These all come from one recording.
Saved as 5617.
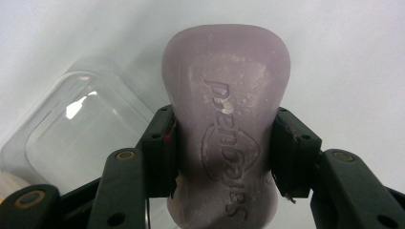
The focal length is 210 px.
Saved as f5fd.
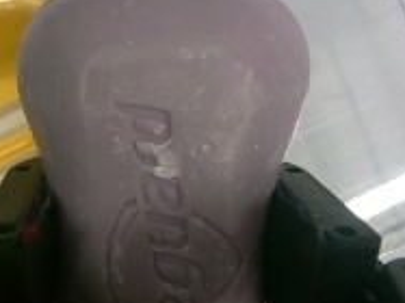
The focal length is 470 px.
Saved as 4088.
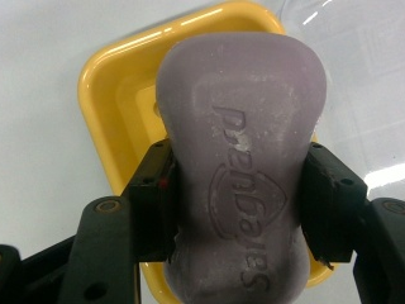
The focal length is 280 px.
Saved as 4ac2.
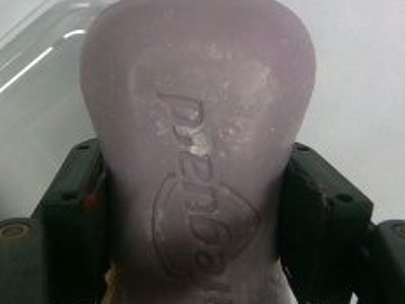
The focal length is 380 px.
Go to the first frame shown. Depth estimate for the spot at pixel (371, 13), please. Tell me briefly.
Roughly 126 millimeters from the viewpoint.
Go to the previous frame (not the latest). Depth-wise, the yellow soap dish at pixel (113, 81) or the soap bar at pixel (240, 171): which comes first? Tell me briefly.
Going with the soap bar.
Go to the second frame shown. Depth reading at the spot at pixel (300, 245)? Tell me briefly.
That's 78 millimeters.
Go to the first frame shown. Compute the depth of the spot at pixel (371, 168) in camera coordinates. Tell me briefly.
Maybe 144 millimeters.
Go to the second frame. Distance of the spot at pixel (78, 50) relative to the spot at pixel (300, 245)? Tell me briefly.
approx 46 millimeters
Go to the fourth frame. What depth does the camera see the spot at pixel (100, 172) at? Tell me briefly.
It's roughly 81 millimeters from the lens.
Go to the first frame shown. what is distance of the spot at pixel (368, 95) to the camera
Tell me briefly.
It's 135 millimeters away.
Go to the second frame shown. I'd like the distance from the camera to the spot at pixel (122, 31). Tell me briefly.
The spot at pixel (122, 31) sits about 69 millimeters away.
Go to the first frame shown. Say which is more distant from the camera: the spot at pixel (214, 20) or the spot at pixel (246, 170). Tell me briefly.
The spot at pixel (214, 20) is the farther one.
